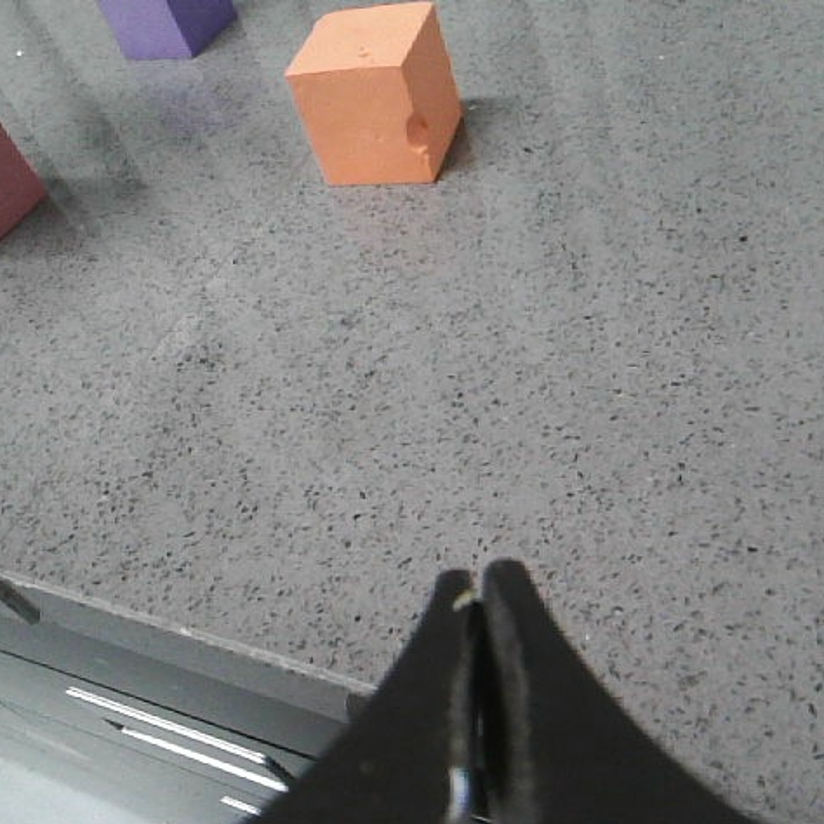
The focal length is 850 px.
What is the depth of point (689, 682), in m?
0.238
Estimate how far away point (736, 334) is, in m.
0.318
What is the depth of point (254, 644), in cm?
27.6
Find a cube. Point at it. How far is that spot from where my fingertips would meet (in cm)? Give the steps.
Where the fingertips would meet: at (499, 632), depth ≈ 11.7 cm
Cube: at (372, 86), depth ≈ 39.2 cm
Ahead = object depth − fingertip depth = 39.2 − 11.7 = 27.5 cm
Right of the fingertips ≈ -5.1 cm
Down from the fingertips ≈ -17.4 cm
Straight-line distance = √(ahead² + right² + down²) = √(27.5² + (-5.1)² + (-17.4)²) = 32.9 cm
